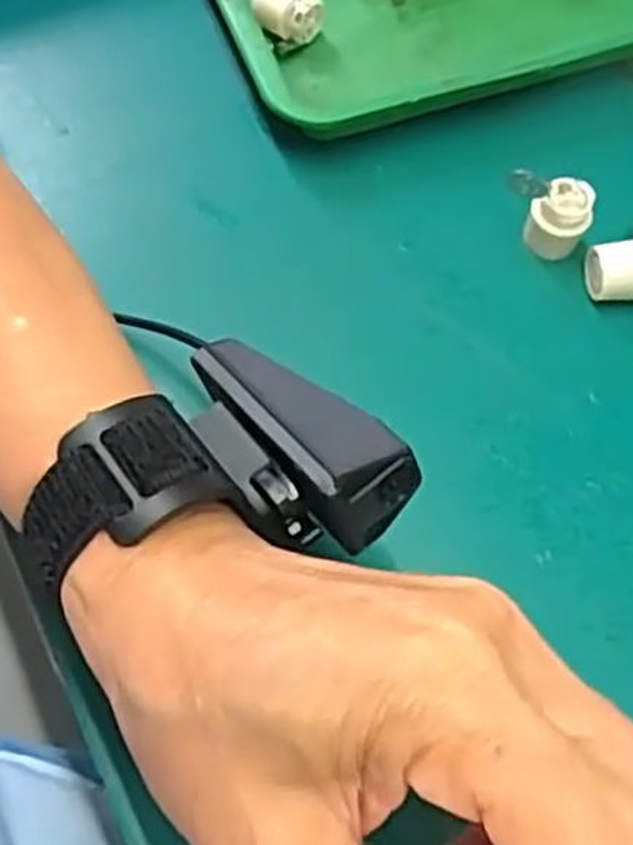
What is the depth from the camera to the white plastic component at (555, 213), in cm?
35.4
